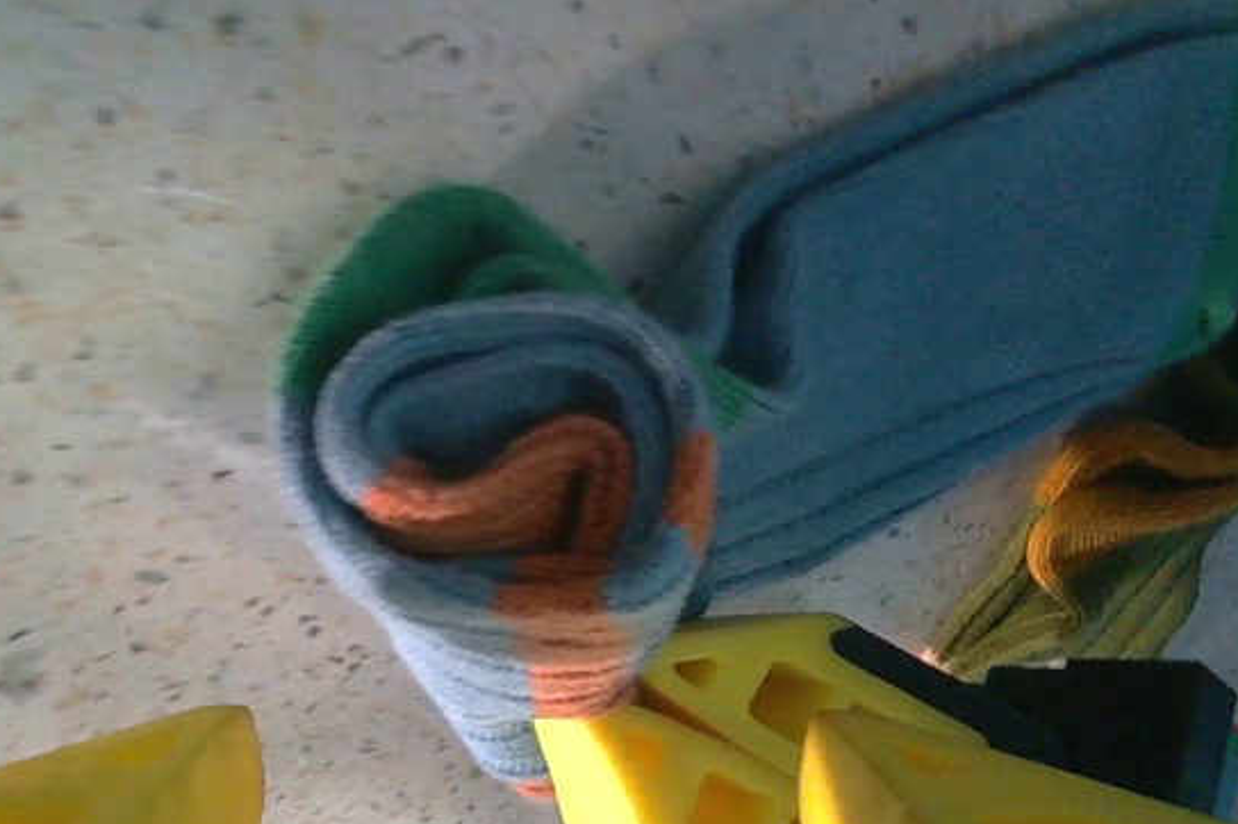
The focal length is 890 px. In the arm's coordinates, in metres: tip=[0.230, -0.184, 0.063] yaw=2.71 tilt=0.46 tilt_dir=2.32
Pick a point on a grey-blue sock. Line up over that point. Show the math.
Grey-blue sock: at (494, 536)
Where the gripper would land: (486, 673)
Gap right in the picture: about 0.004 m
Gap up in the picture: about 0.013 m
Picture right, in the arm's axes = (cos(yaw), sin(yaw)) = (cos(2.71), sin(2.71)) = (-0.908, 0.418)
Picture up, in the arm's axes = (-sin(yaw), cos(yaw)) = (-0.418, -0.908)
Move = gap right * picture right + gap up * picture up = 0.004 * (-0.908, 0.418) + 0.013 * (-0.418, -0.908) = (-0.009, -0.010) m
New position = tip + move = (0.230, -0.184) + (-0.009, -0.010) = (0.221, -0.194) m
Distance to move = sqrt((-0.009)^2 + (-0.010)^2) = 0.013 m
Lined up already (within 0.02 m)? 0.013 < 0.02, so yes
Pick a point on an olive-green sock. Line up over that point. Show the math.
Olive-green sock: at (1098, 547)
Where the gripper would land: (486, 673)
Gap right in the picture: about 0.165 m
Gap up in the picture: about -0.066 m, ignoring height (the point only appears above the landing spot because of the viewpoint)
Picture right, in the arm's axes = (cos(yaw), sin(yaw)) = (cos(2.71), sin(2.71)) = (-0.908, 0.418)
Picture up, in the arm's axes = (-sin(yaw), cos(yaw)) = (-0.418, -0.908)
Move = gap right * picture right + gap up * picture up = 0.165 * (-0.908, 0.418) + (-0.066) * (-0.418, -0.908) = (-0.122, 0.129) m
New position = tip + move = (0.230, -0.184) + (-0.122, 0.129) = (0.108, -0.055) m
Distance to move = sqrt((-0.122)^2 + 0.129^2) = 0.178 m
Lined up already (within 0.02 m)? 0.178 >= 0.02, so no
